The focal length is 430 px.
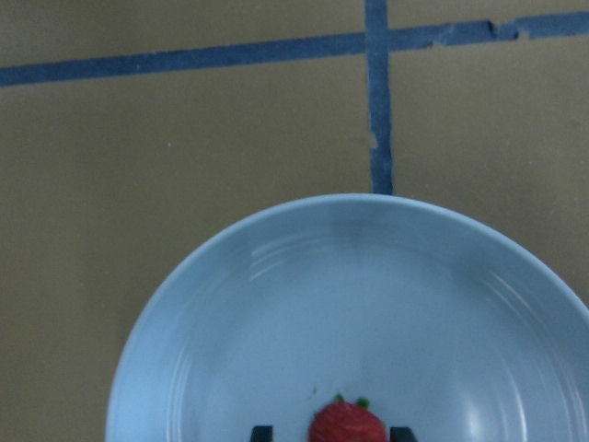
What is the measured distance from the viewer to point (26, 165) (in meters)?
0.210

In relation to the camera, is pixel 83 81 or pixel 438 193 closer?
pixel 438 193

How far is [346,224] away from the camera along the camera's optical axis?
16.9 cm

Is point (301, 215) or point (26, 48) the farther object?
point (26, 48)

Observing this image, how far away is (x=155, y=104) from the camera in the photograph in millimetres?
201

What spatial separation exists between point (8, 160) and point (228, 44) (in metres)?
0.124

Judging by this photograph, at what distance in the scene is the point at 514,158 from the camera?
6.95 inches

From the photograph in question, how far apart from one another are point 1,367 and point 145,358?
89 mm

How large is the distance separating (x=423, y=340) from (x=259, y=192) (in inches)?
3.71

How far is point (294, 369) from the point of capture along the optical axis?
18.3 cm

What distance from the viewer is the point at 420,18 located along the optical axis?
7.27 inches

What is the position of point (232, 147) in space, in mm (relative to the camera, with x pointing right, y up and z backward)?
(-29, 33, -195)

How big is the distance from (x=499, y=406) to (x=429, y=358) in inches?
1.27

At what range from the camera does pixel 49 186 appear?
0.208 meters

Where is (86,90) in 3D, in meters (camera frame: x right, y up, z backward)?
(-0.102, 0.063, -0.207)

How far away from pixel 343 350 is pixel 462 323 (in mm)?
50

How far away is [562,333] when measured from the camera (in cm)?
15.6

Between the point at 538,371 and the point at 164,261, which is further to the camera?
the point at 164,261

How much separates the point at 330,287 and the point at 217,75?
110 mm

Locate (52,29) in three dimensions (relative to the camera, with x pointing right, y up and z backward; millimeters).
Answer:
(-121, 95, -211)

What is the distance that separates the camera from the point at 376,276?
0.582 feet
